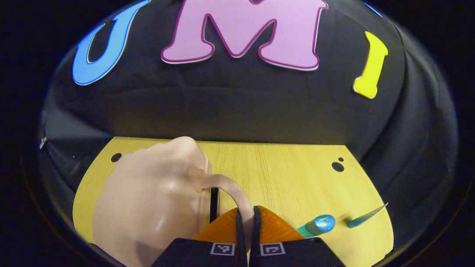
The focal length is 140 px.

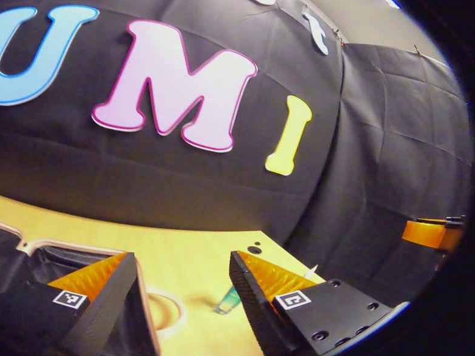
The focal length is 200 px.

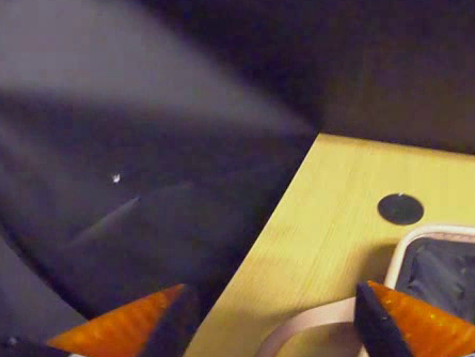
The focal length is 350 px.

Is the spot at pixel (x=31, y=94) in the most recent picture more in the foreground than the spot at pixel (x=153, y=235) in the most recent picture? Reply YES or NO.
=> YES
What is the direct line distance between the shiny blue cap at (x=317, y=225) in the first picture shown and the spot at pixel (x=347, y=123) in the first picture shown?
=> ~43.8 cm
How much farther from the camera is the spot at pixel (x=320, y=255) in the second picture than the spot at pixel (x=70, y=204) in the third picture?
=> 40.3 cm
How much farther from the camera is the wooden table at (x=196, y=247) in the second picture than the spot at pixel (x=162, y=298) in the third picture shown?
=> 41.9 cm
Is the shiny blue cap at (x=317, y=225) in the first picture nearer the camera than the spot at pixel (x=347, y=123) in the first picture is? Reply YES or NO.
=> YES
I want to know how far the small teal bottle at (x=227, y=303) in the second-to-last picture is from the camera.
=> ~30.7 cm
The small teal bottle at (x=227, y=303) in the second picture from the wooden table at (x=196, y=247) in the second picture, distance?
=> ~27.0 cm
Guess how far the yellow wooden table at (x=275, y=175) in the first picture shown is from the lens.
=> ~40.7 cm
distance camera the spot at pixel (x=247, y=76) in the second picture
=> ~47.3 cm
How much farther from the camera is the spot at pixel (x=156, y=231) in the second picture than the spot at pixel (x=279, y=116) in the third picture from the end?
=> 15.1 cm
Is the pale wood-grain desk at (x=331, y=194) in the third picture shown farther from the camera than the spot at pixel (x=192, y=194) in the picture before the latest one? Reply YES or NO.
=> NO
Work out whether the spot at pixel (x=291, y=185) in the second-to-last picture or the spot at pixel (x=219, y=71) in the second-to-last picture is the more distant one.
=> the spot at pixel (x=291, y=185) in the second-to-last picture
